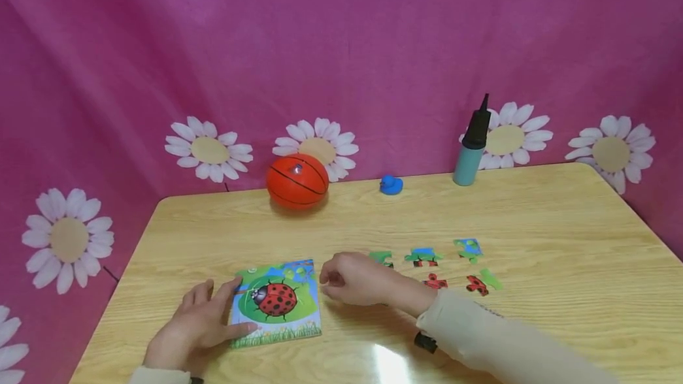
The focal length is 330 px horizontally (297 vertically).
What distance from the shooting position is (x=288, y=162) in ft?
2.084

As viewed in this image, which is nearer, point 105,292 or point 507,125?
point 105,292

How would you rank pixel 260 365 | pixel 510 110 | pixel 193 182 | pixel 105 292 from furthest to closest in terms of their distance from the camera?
pixel 193 182 > pixel 510 110 > pixel 105 292 > pixel 260 365

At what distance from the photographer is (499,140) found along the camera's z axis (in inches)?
27.80

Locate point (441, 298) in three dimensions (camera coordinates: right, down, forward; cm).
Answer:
(12.2, 14.5, 41.1)

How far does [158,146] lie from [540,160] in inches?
32.42

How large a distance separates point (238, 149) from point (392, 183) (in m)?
0.338

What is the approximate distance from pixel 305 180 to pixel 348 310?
27.5 cm

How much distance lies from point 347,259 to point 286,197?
242 mm

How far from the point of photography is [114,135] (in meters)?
0.595

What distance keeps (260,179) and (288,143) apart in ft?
0.426

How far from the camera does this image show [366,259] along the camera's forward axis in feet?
1.572

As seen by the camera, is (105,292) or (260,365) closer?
(260,365)

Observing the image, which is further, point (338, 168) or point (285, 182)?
point (338, 168)

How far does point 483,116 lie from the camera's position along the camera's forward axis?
604 mm

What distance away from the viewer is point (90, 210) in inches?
21.41

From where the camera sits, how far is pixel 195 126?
0.636m

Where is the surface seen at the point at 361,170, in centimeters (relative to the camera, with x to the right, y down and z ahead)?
(4.5, -5.5, 75.0)

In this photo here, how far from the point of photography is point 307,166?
0.638 metres

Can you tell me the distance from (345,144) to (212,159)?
0.959 feet

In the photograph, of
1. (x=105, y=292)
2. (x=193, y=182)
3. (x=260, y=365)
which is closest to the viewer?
(x=260, y=365)

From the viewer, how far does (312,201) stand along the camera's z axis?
67.0 cm

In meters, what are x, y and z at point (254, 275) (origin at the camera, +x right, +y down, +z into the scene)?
(-0.162, 0.172, 0.603)
